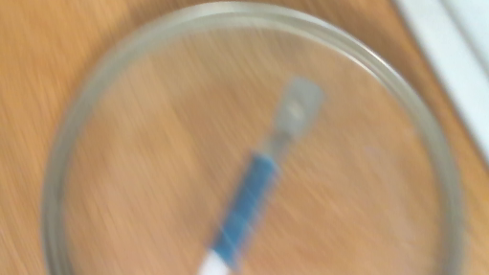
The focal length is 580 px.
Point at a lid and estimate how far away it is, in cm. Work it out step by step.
Pixel: (355, 238)
Endpoints: (50, 160), (452, 160)
Size in pixels = 452 - 50 = 402 px
True size ≈ 16.2 cm
Distance from the camera = focal length · true size / size in pixels = 580 · 16.2 / 402 = 23.4 cm
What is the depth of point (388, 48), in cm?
24.4
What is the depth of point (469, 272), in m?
0.230
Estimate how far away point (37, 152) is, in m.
0.251
